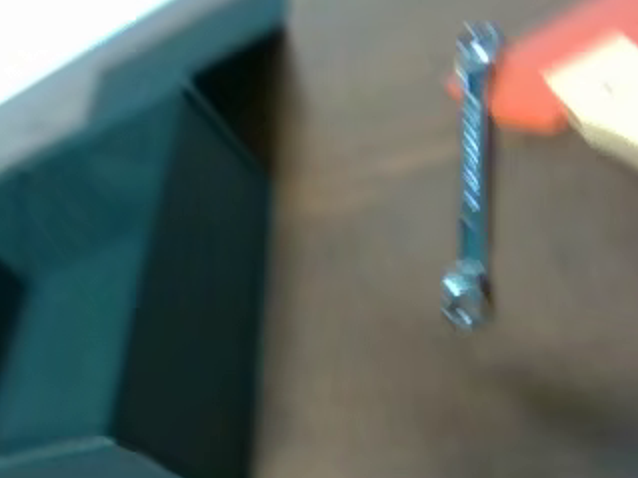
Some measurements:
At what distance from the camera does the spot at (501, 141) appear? 11.9 inches
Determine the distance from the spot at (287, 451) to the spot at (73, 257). 8.9 inches
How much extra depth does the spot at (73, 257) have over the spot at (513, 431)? 7.5 inches
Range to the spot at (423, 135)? 12.9 inches
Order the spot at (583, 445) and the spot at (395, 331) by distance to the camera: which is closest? the spot at (583, 445)
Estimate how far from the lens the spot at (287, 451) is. 10.0 inches
